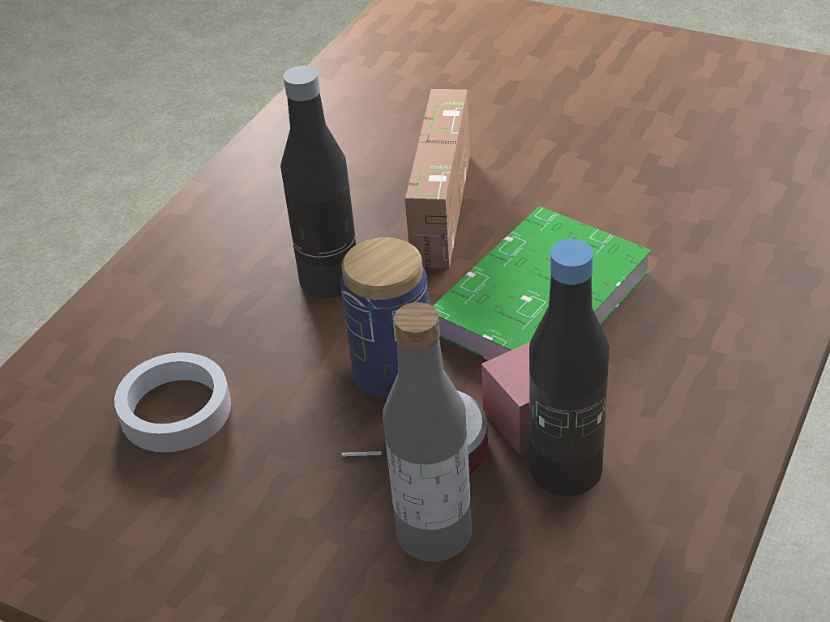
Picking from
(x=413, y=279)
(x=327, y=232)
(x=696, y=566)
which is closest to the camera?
(x=696, y=566)

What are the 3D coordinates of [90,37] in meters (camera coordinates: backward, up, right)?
(-3.097, 0.672, -0.797)

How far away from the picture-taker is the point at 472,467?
103.3 centimetres

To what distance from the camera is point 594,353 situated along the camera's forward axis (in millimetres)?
926

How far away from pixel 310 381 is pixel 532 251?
0.820 feet

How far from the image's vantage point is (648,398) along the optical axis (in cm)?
109.4

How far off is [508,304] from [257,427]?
0.254 m

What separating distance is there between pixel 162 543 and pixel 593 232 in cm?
50.5

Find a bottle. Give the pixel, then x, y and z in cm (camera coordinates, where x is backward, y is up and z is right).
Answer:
[568,379], at (-93.0, -5.1, 11.3)

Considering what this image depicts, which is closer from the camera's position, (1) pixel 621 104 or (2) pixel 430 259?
(2) pixel 430 259

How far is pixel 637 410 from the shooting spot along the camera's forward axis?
108.4 cm

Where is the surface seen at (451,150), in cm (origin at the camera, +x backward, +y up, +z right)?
(-123.9, 15.8, 3.6)

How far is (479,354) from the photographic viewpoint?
1146mm

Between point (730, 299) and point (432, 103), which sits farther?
point (432, 103)

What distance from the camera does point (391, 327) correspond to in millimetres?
1048

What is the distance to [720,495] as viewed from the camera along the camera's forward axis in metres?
1.011

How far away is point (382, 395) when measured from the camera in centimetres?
110.4
